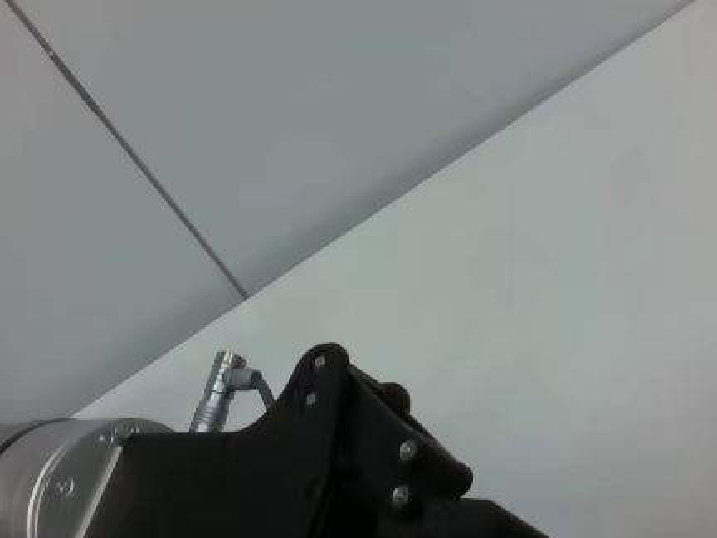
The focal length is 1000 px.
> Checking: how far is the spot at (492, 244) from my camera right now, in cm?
Roughly 61.5 centimeters.
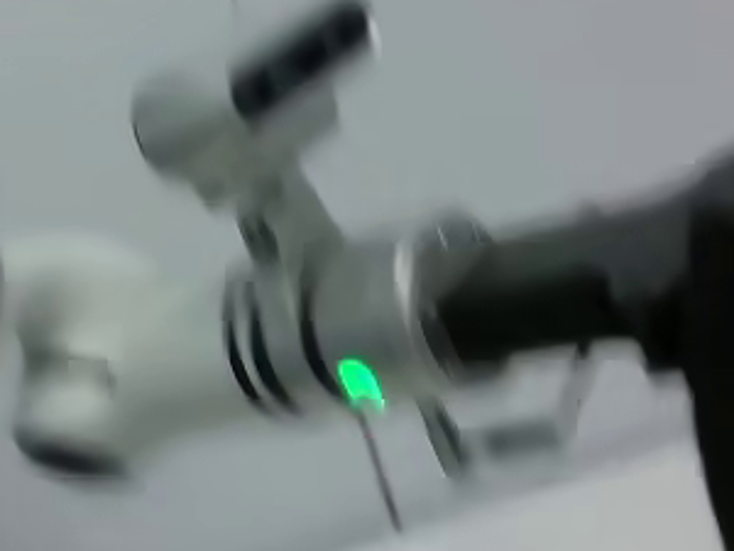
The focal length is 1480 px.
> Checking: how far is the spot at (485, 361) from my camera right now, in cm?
Roughly 48.8 centimeters.
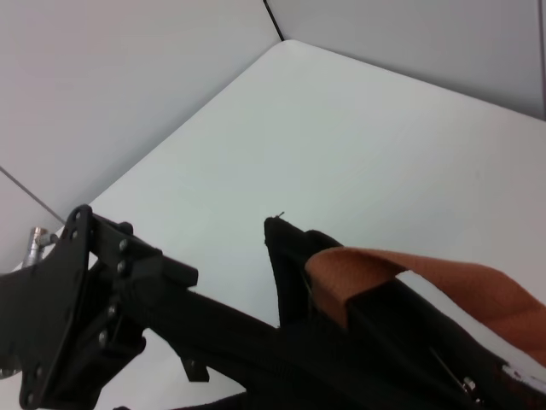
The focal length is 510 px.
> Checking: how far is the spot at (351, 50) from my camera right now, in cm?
Roughly 63.6 centimeters.
